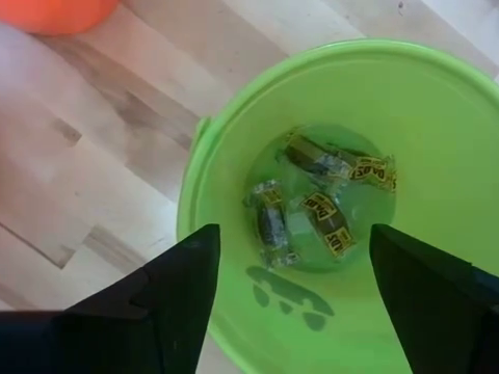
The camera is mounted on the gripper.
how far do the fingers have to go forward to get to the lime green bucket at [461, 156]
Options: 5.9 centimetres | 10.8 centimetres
5.9 centimetres
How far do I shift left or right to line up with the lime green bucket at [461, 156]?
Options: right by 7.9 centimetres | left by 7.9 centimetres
right by 7.9 centimetres
